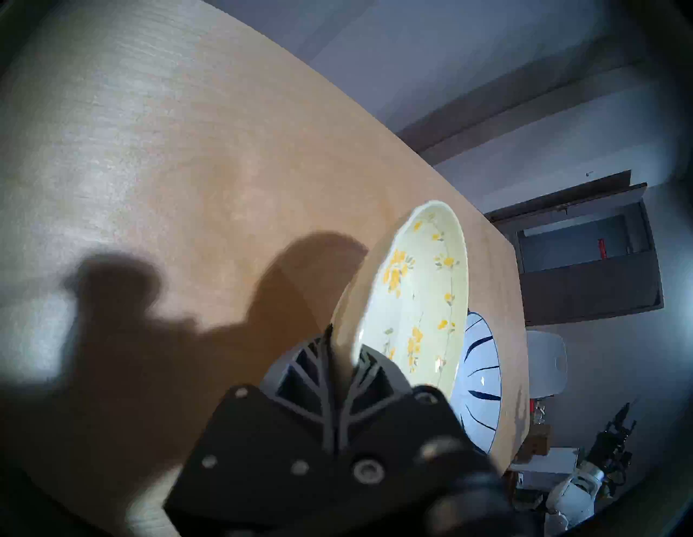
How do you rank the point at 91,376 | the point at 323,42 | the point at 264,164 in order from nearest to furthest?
1. the point at 91,376
2. the point at 264,164
3. the point at 323,42

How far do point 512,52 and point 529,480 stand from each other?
4127 millimetres

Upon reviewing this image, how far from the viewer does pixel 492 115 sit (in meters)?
1.741

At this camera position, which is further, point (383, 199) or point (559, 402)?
point (559, 402)

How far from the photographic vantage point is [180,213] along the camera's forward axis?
5.89 inches

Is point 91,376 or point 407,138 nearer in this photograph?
point 91,376

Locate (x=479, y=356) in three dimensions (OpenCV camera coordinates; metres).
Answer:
(0.216, 0.140, 0.388)

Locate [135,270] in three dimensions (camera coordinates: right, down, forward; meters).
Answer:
(-0.108, 0.002, 0.128)

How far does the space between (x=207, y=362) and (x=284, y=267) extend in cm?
8.2

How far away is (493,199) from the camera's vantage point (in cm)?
310.0

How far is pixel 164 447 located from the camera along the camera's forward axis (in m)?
0.119

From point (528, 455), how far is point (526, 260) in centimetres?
388.3

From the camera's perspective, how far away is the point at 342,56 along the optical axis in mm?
1148

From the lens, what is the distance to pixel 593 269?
300.0cm

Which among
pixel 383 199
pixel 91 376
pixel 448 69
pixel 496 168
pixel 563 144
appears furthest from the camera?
pixel 496 168

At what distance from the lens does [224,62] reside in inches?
7.29

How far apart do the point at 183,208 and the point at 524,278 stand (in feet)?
14.808

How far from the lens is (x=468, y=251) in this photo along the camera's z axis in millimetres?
491

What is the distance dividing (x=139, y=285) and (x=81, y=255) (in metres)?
0.033

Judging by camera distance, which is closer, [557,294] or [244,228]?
[244,228]

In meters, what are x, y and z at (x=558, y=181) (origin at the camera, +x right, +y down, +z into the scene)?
(2.496, -0.967, 2.635)

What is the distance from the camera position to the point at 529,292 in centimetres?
357.5

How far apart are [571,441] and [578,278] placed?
230.8cm
